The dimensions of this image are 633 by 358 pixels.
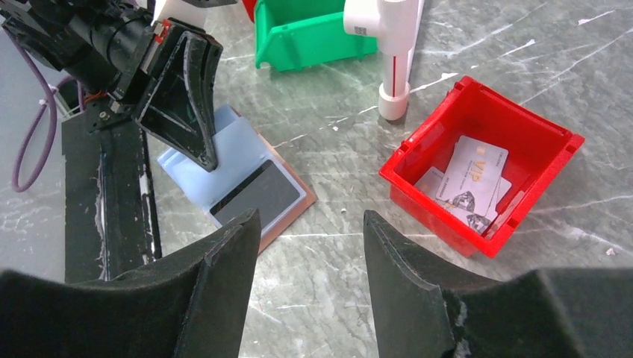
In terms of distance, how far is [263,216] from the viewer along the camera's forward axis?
34.6 centimetres

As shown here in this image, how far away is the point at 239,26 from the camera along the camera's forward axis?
531mm

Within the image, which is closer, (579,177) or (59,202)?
(579,177)

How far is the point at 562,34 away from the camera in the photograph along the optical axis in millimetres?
422

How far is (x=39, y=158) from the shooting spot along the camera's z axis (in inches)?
19.09

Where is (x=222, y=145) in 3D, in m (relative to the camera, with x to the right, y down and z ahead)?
(-0.098, -0.031, 0.318)

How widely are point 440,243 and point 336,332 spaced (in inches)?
5.55

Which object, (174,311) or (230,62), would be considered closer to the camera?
(174,311)

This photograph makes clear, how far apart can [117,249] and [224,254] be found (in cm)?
38.7

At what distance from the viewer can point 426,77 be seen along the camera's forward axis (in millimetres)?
429

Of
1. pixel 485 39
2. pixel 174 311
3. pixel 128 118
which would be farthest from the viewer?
pixel 128 118

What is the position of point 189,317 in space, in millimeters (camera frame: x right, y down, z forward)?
(-29, 31, 71)

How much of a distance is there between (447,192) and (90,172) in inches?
18.77

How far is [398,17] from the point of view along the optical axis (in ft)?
0.840

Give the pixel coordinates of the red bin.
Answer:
(425, 195)

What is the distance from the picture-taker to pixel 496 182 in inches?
13.86

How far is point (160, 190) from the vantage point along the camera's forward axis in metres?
0.428

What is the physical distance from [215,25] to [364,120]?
322 millimetres
